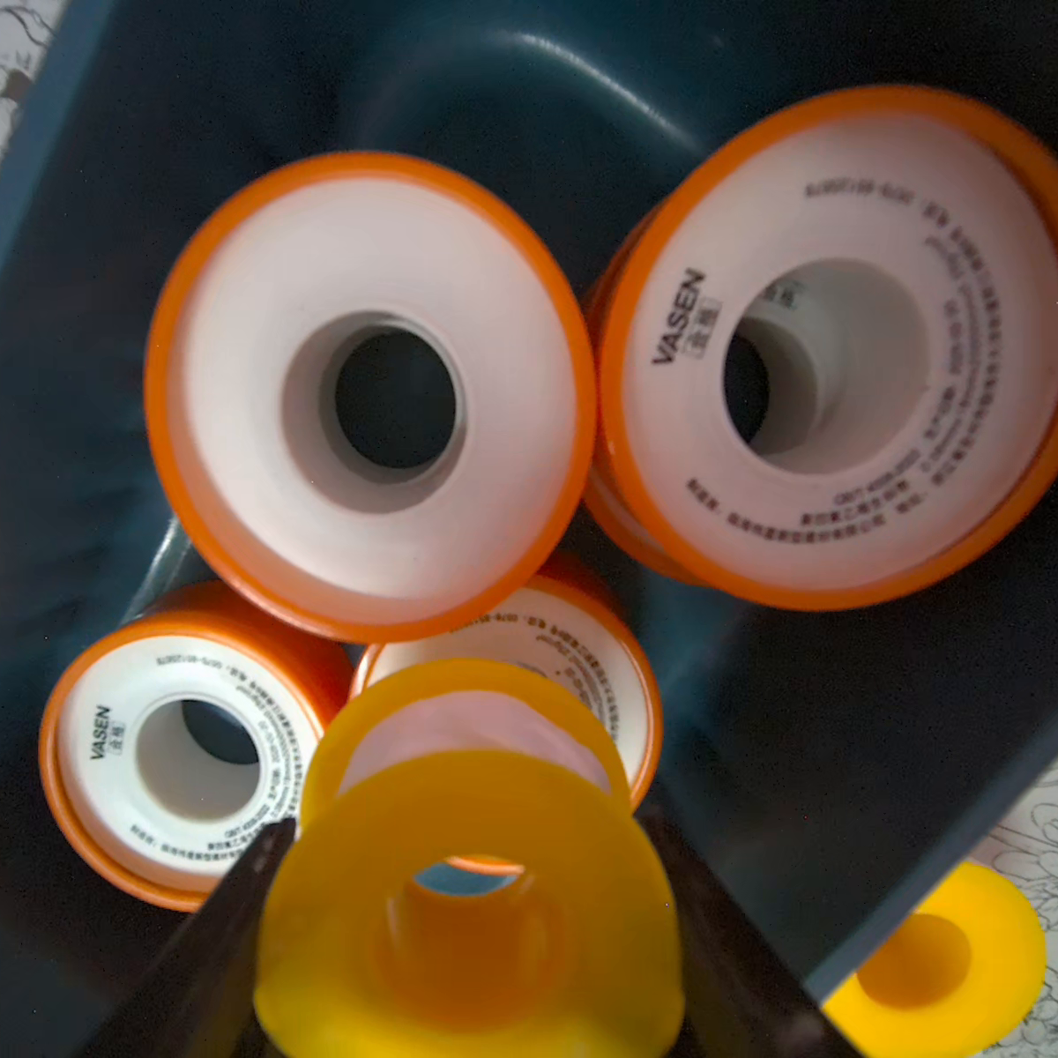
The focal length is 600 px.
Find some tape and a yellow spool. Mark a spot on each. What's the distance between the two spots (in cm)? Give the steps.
Tape: pixel (353, 248), depth ≈ 9.2 cm
Yellow spool: pixel (542, 967), depth ≈ 7.7 cm
Gap across the image ≈ 9.7 cm
Depth gap = 9.2 − 7.7 = 1.5 cm
Straight-line distance = √(gap across the image² + depth gap²) = √(9.7² + 1.5²) = 9.8 cm
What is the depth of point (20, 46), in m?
0.14
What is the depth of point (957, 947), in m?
0.15
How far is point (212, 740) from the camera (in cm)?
14.7
